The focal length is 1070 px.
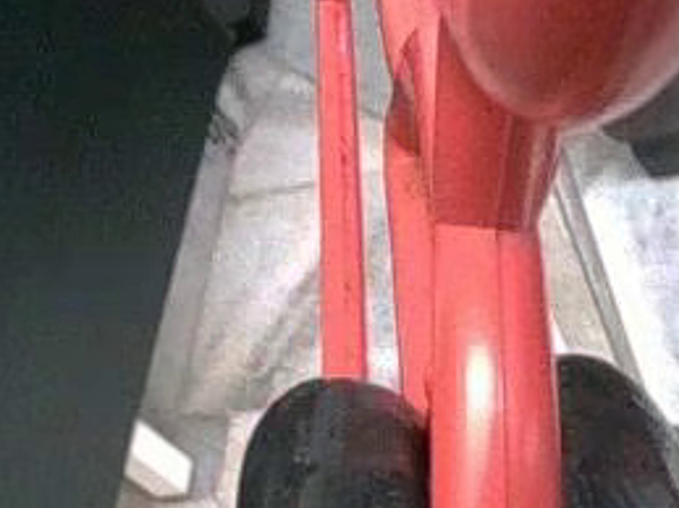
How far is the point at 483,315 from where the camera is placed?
6.9 centimetres

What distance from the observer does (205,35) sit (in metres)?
1.01

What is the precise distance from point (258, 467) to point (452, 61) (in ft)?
0.11

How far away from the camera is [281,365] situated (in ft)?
3.58

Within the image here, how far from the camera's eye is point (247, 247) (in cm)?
120.6

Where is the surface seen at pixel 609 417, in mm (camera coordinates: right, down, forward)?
(20, 12, 78)

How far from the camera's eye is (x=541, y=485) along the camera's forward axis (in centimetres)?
6.6

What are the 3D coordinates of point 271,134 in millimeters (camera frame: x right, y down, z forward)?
(-78, -139, 1292)

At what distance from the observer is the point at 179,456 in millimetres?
1052

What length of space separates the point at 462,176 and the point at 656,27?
1.6 cm

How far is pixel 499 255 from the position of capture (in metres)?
0.07

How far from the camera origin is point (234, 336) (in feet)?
3.75

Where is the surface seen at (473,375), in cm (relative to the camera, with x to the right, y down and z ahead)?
(0.9, 0.8, 6.8)

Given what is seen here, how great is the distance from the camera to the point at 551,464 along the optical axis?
67mm
